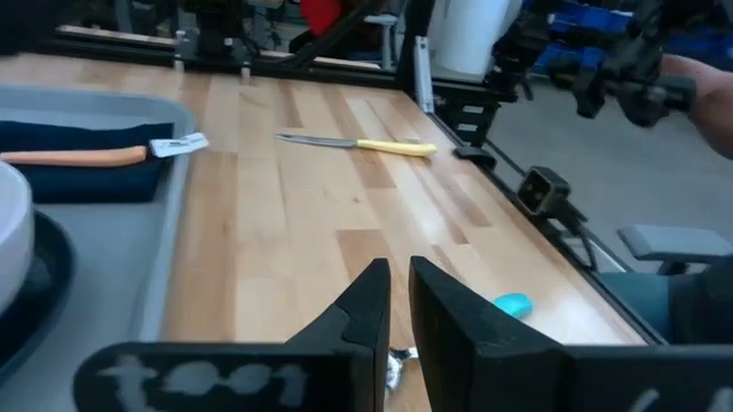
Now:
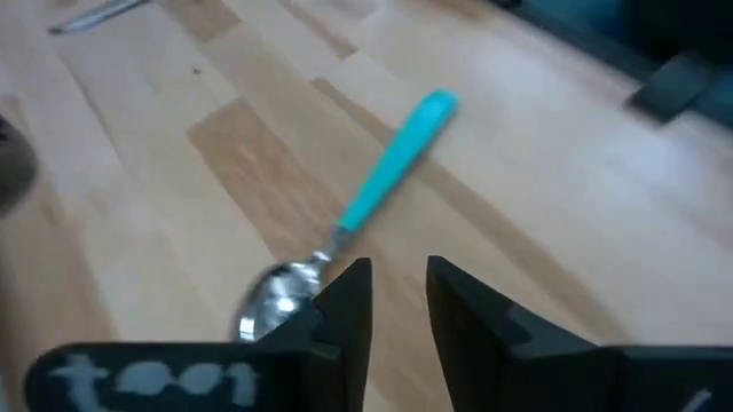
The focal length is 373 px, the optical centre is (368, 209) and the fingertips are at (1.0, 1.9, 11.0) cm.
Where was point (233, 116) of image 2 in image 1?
[371, 237]
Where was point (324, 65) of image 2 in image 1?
[443, 240]
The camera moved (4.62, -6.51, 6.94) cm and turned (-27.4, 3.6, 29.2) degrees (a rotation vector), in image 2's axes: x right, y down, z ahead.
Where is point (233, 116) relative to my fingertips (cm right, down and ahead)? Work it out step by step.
In image 1: (371, 237)
Lens distortion: small
With the camera's turn undone = (371, 237) rotated by (27.4, -3.6, -29.2) degrees = (314, 59)
Shift in x = 314 - 233 = 81 px
Pixels from centre = 314 - 368 = -54 px
Depth = (focal length * move right - pixels from centre * move ahead) / shift = (373 * 4.62 - (-54) * 6.94) / 81 = (1723.26 - (-374.76)) / 81 = 2098.02 / 81 = 25.9 cm
Right of the camera ~ -9.5 cm
Down from the camera ~ -6.6 cm
From the fingertips = (right, down, depth) - fingertips = (-9.5, -6.6, 25.9) - (1.0, 1.9, 11.0) = (-10.5, -8.5, 14.9) cm
Between the fingers? no
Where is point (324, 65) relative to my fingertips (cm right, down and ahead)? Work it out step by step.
In image 1: (443, 240)
Lens distortion: small
With the camera's turn undone = (443, 240) rotated by (27.4, -3.6, -29.2) degrees = (384, 22)
Shift in x = 384 - 324 = 60 px
Pixels from centre = 384 - 368 = 16 px
Depth = (focal length * move right - pixels from centre * move ahead) / shift = (373 * 4.62 - 16 * 6.94) / 60 = (1723.26 - 111.04) / 60 = 1612.22 / 60 = 26.9 cm
Right of the camera = (x - centre x) * depth / focal length = (324 - 368) * 26.9 / 373 = -3.2 cm
Down from the camera = (y - centre y) * depth / focal length = (65 - 209) * 26.9 / 373 = -10.4 cm
From the fingertips = (right, down, depth) - fingertips = (-3.2, -10.4, 26.9) - (1.0, 1.9, 11.0) = (-4.2, -12.3, 15.9) cm
Between the fingers? no
